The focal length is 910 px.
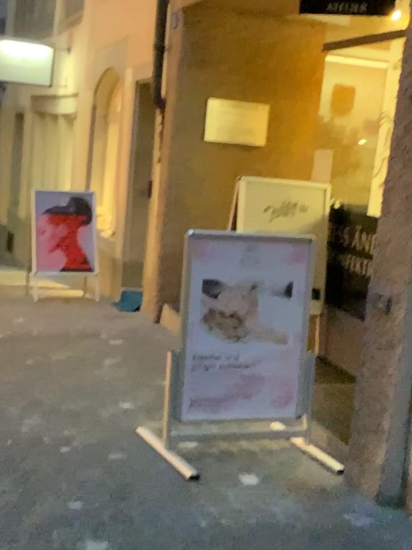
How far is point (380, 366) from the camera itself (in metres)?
3.74

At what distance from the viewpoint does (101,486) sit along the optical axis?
3633 millimetres

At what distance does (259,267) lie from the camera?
164 inches

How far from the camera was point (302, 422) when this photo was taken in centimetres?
454

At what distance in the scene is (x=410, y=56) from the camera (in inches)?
144

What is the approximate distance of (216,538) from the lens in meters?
3.22

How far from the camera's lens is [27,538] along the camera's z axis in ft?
10.1

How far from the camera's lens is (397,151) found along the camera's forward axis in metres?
3.71

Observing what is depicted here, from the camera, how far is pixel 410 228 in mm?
3652
